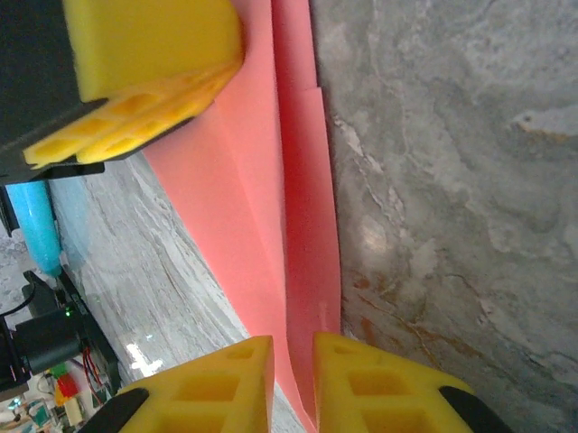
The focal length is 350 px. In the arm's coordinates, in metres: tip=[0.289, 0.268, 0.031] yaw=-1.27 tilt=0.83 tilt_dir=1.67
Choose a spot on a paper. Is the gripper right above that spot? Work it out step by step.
Paper: at (257, 216)
Going straight down, the gripper lands at: (325, 330)
Offset right in the picture ~ -0.029 m
Offset up in the picture ~ 0.028 m
Picture right, in the arm's axes = (cos(yaw), sin(yaw)) = (cos(-1.27), sin(-1.27)) = (0.296, -0.955)
Picture up, in the arm's axes = (-sin(yaw), cos(yaw)) = (0.955, 0.296)
Move = offset right * picture right + offset up * picture up = -0.029 * (0.296, -0.955) + 0.028 * (0.955, 0.296) = (0.018, 0.036) m
Target = tip + move = (0.289, 0.268) + (0.018, 0.036) = (0.307, 0.304) m
Distance to move = sqrt(0.018**2 + 0.036**2) = 0.040 m
Lined up (within 0.02 m)? 0.040 >= 0.02, so no
